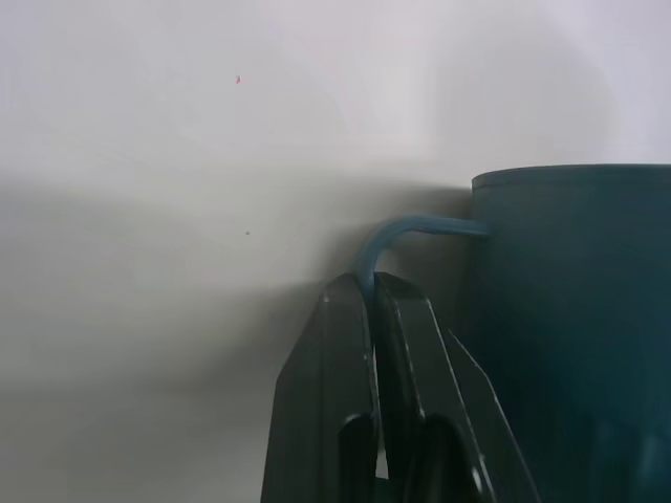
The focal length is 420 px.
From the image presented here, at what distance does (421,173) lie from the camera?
104mm

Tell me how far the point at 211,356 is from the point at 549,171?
0.268 feet

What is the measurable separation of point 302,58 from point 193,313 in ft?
0.20

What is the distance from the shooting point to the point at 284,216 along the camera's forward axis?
0.09 m

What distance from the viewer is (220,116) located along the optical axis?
3.42 inches

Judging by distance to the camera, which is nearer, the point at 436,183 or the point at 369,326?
the point at 369,326

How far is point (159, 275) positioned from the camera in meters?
0.09

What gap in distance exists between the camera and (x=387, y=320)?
72 mm

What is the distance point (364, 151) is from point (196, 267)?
0.05 m

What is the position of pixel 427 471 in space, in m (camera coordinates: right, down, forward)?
(0.013, 0.031, 0.058)

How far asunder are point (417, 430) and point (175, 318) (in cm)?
5.5

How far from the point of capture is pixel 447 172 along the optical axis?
0.10 meters

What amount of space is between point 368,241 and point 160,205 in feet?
0.16

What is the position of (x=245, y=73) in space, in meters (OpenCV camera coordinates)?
(-0.019, -0.038, 0.088)

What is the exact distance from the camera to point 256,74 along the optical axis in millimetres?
89

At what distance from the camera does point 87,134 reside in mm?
78

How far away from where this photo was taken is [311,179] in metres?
0.10

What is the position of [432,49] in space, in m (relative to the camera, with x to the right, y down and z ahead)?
(0.025, -0.052, 0.105)

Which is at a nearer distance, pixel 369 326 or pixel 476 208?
pixel 369 326
